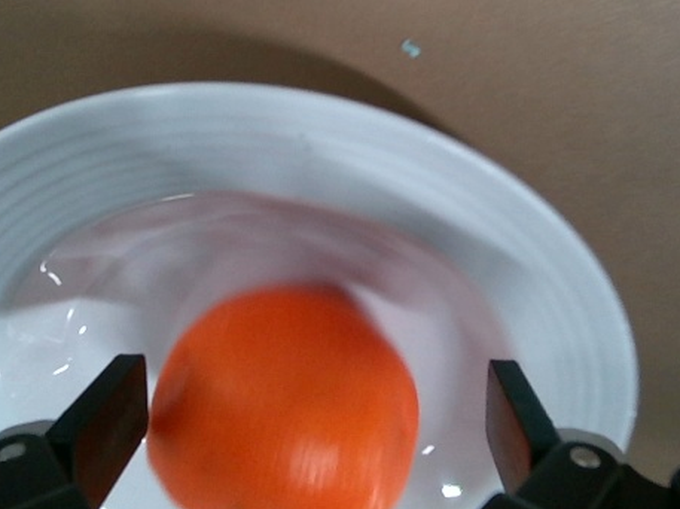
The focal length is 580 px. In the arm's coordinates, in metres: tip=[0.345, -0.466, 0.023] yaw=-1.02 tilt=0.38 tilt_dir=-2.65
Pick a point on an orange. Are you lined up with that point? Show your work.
Orange: pixel (283, 407)
Going straight down, the gripper lands at: (318, 391)
Gap right in the image: about -0.006 m
Gap up in the image: about 0.018 m (measured in the arm's xy plane; from this camera angle, the point appears below the landing spot)
Image right, in the arm's axes = (cos(yaw), sin(yaw)) = (cos(-1.02), sin(-1.02)) = (0.523, -0.852)
Image up, in the arm's axes = (-sin(yaw), cos(yaw)) = (0.852, 0.523)
Move = gap right * image right + gap up * image up = -0.006 * (0.523, -0.852) + 0.018 * (0.852, 0.523) = (0.012, 0.015) m
New position = tip + move = (0.345, -0.466) + (0.012, 0.015) = (0.357, -0.451) m
Distance to move = sqrt(0.012^2 + 0.015^2) = 0.019 m
Lined up (within 0.02 m)? 0.019 < 0.02, so yes
